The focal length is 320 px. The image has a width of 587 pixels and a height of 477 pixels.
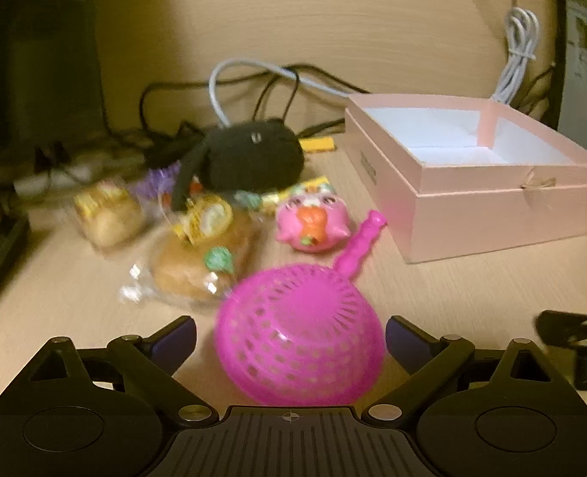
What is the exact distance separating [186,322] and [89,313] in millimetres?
118

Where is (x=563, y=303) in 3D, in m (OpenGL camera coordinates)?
(0.177, -0.042, -0.153)

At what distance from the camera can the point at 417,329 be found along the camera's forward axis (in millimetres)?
112

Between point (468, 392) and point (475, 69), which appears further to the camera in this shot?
point (475, 69)

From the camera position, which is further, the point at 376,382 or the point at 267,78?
the point at 267,78

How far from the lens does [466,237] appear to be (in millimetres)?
193

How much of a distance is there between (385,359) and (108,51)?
0.478 meters

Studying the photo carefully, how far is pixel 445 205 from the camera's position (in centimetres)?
17.7

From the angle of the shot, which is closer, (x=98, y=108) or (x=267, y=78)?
(x=98, y=108)

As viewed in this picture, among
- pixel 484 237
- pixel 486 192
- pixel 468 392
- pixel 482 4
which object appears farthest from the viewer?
pixel 482 4

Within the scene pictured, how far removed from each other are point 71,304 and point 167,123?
0.295m

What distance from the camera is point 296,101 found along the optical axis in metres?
0.392

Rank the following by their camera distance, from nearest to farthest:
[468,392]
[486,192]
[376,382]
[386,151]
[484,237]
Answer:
[468,392], [376,382], [486,192], [484,237], [386,151]

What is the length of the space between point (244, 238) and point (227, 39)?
29.1cm

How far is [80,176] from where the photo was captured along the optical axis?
1.207ft

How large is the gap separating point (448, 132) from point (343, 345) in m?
0.328

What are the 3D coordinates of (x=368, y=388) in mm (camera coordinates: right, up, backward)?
(31, -62, -120)

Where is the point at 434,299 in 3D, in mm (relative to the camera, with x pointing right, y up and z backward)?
(83, -36, -175)

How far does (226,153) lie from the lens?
23.0cm

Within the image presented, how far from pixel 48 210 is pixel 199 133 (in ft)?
0.740

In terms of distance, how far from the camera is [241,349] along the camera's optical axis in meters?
0.123

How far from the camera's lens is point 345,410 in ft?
0.202

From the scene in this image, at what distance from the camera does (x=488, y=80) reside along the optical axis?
357 mm
